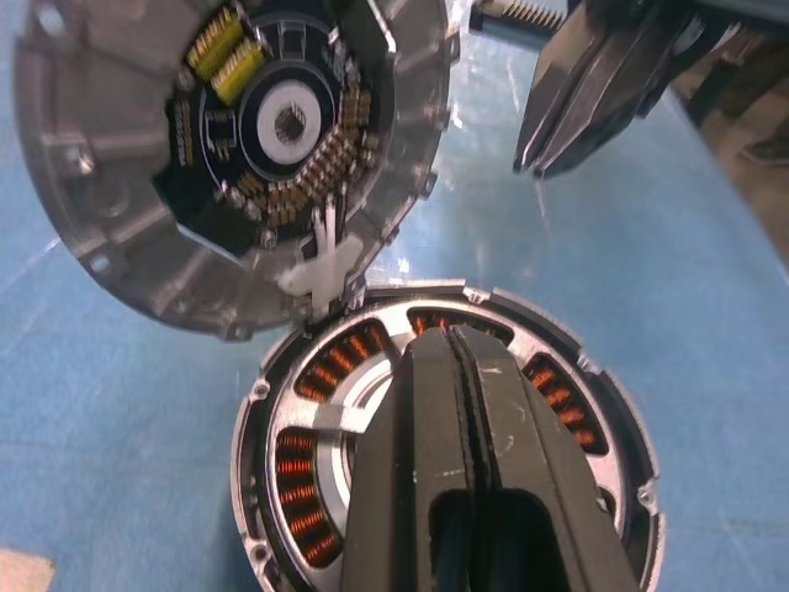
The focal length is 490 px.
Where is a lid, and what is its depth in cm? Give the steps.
Pixel: (228, 154)
Opposite edges: (30, 169), (430, 169)
Span in pixels = 430 - 30 = 400 px
True span ≈ 7.9 cm
Depth = focal length · true span / span in pixels = 490 · 7.9 / 400 = 9.7 cm
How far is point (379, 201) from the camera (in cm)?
11.7
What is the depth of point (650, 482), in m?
0.104
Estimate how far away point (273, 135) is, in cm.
9.7
